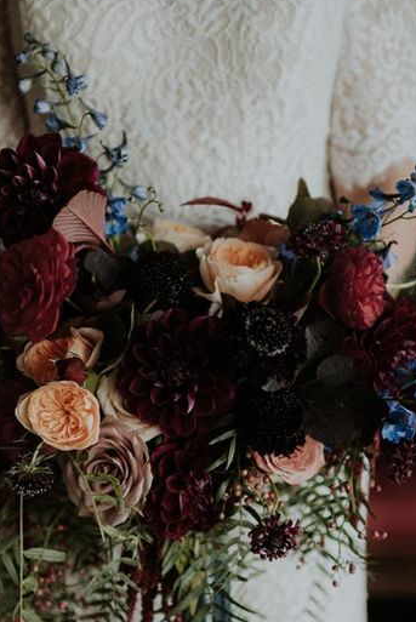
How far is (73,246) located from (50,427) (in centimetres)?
20

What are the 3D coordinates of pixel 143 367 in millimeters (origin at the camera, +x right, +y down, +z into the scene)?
(-66, 59, 949)

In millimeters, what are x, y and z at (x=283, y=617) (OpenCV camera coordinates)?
(113, 458, 1356)

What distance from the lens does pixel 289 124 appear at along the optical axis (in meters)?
1.39

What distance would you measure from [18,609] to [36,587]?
30 mm

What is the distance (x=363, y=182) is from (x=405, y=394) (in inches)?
19.2

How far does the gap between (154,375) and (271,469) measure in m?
0.16

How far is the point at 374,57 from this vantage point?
1376 mm

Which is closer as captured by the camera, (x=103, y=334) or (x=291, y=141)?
(x=103, y=334)

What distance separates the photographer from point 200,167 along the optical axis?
1366mm

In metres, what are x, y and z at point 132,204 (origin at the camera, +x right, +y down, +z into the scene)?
(-0.11, -0.15, 1.35)

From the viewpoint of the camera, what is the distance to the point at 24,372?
1.01 meters

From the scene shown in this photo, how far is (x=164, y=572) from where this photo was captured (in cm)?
106

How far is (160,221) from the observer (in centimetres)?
116

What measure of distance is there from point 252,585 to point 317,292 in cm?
53

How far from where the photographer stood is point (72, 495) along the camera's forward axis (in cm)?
99

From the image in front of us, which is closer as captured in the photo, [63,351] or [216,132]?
[63,351]

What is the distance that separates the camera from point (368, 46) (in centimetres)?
138

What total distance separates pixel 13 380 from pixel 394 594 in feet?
7.01

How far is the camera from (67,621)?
1.14 metres

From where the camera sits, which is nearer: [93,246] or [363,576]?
[93,246]
